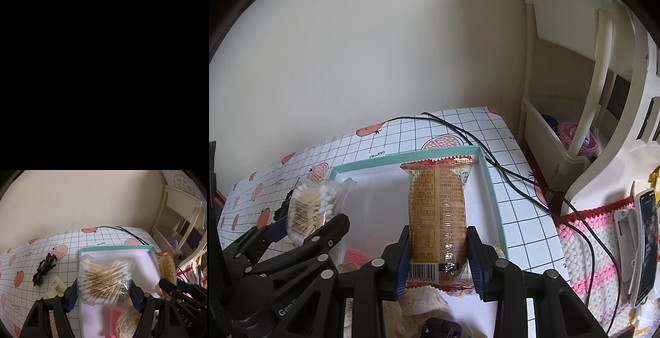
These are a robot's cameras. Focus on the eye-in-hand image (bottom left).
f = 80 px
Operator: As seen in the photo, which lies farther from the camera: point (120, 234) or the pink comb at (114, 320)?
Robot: Point (120, 234) is further away.
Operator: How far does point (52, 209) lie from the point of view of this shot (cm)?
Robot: Roughly 24.1 cm from the viewpoint.
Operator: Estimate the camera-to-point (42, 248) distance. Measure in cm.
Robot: Close to 24.0 cm.
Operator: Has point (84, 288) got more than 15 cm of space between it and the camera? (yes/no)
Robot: no
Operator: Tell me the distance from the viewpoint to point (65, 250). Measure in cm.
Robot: 23.7 cm.
